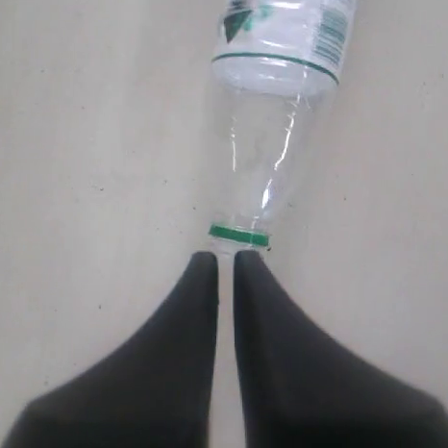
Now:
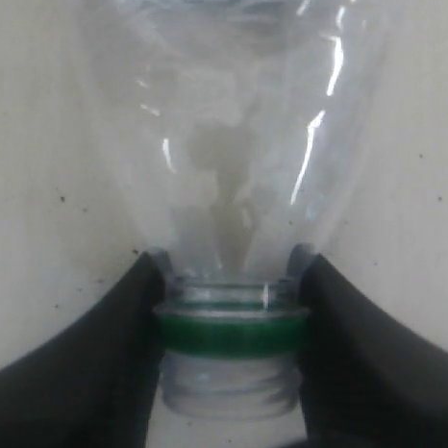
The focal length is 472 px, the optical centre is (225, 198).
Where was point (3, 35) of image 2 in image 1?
[155, 116]
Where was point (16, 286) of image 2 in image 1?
[150, 228]
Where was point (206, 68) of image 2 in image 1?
[244, 136]
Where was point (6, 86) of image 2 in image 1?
[154, 138]
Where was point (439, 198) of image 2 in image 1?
[353, 208]
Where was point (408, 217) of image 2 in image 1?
[335, 216]
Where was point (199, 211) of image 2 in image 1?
[234, 203]
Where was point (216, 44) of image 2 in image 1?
[250, 125]
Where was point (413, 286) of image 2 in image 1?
[334, 250]
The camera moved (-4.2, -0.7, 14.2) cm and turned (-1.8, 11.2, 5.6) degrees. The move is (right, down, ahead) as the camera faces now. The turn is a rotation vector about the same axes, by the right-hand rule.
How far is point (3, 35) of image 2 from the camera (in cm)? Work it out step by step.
In image 1: (155, 116)
Lens distortion: small
Corrected for the turn = (155, 116) rotated by (1.8, -11.2, -5.6) degrees = (47, 108)
Parallax in y = 108 - 35 = 73 px
Pixels from centre = 108 - 198 = -90 px
Depth = (focal length × move down - pixels from centre × move ahead) / parallax = (472 × (-0.7) - (-90) × 14.2) / 73 = (-330.4 - (-1278)) / 73 = 947.6 / 73 = 13.0 cm
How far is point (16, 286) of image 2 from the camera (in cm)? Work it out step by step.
In image 1: (150, 228)
Lens distortion: small
Corrected for the turn = (150, 228) rotated by (1.8, -11.2, -5.6) degrees = (54, 226)
Parallax in y = 226 - 286 = -60 px
Pixels from centre = 226 - 198 = 28 px
Depth = (focal length × move down - pixels from centre × move ahead) / parallax = (472 × (-0.7) - 28 × 14.2) / (-60) = (-330.4 - 397.6) / (-60) = -728 / (-60) = 12.1 cm
